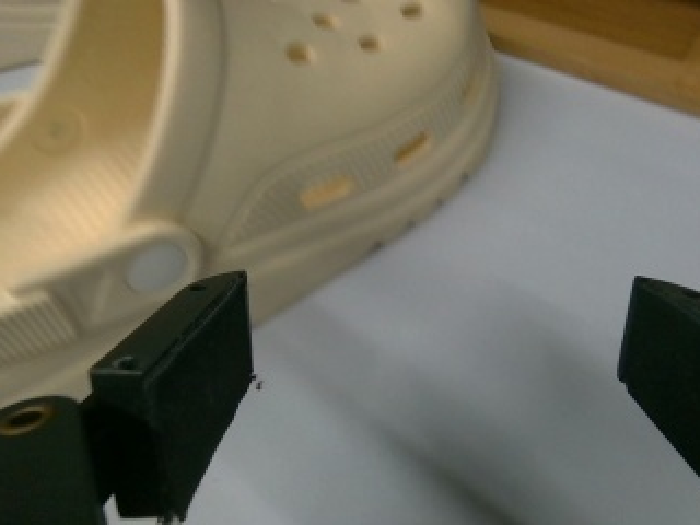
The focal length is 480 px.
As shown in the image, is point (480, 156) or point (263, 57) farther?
point (480, 156)

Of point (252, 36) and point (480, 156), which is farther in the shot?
point (480, 156)

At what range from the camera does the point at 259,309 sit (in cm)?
17.4

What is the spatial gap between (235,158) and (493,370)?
107 mm

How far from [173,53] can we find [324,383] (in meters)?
0.110

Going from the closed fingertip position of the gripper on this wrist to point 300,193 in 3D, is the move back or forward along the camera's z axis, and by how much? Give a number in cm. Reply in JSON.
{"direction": "forward", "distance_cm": 3.9}

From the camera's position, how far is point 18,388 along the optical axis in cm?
14.0

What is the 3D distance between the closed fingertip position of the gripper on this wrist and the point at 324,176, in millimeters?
59

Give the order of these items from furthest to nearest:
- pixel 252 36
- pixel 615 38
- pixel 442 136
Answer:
pixel 615 38
pixel 442 136
pixel 252 36

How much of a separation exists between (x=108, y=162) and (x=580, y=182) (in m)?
0.184

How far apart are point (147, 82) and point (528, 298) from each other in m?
0.161

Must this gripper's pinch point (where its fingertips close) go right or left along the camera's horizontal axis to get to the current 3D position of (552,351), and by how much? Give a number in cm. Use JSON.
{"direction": "right", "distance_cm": 5.2}

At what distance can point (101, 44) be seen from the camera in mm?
168

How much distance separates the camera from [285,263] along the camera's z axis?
0.534ft

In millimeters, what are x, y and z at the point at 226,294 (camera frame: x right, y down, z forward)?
(-22, 6, 89)

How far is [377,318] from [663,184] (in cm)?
12.7

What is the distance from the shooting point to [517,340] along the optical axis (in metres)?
0.163

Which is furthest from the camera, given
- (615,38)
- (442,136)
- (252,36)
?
(615,38)

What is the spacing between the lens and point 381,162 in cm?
16.1

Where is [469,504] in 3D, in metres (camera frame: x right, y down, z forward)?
(0.036, 0.074, 0.142)

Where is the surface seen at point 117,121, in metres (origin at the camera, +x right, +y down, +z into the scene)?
(-0.086, -0.052, 0.182)

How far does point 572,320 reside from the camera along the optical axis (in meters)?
0.162

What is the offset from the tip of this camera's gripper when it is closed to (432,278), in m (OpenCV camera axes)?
(0.013, 0.000, 0.067)

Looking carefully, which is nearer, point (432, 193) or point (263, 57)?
point (263, 57)

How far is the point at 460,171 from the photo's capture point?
0.190 meters

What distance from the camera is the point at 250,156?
5.37 inches

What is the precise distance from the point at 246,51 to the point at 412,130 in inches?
2.33
